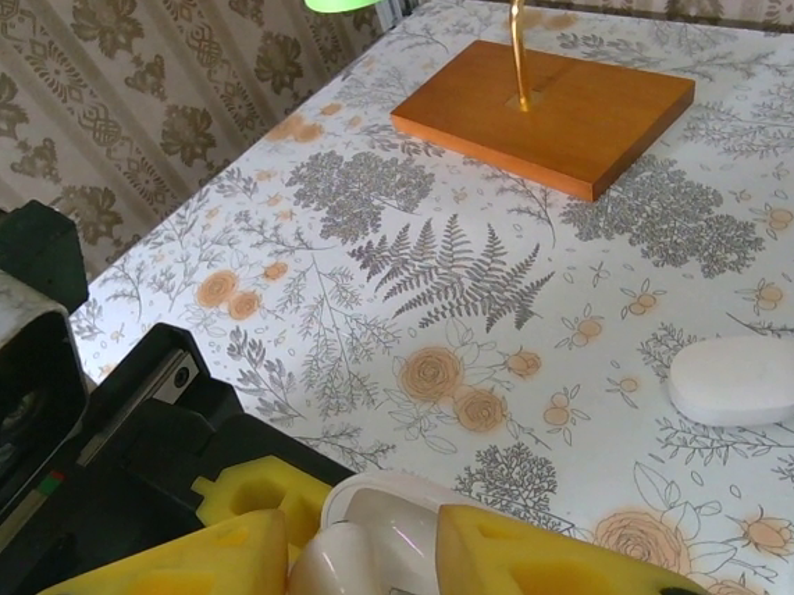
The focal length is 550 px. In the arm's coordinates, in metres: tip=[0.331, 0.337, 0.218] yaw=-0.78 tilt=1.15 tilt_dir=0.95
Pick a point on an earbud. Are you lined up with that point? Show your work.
Earbud: pixel (335, 591)
Going straight down, the gripper lands at: (368, 538)
Gap right in the picture ≈ -0.006 m
Gap up in the picture ≈ -0.008 m
Picture right, in the arm's axes = (cos(yaw), sin(yaw)) = (cos(-0.78), sin(-0.78)) = (0.711, -0.703)
Picture up, in the arm's axes = (-sin(yaw), cos(yaw)) = (0.703, 0.711)
Move = gap right * picture right + gap up * picture up = -0.006 * (0.711, -0.703) + (-0.008) * (0.703, 0.711) = (-0.010, -0.001) m
Goal = tip + move = (0.331, 0.337) + (-0.010, -0.001) = (0.321, 0.336) m
Distance to move = sqrt((-0.010)^2 + (-0.001)^2) = 0.010 m
Lined up (within 0.02 m)? 0.010 < 0.02, so yes
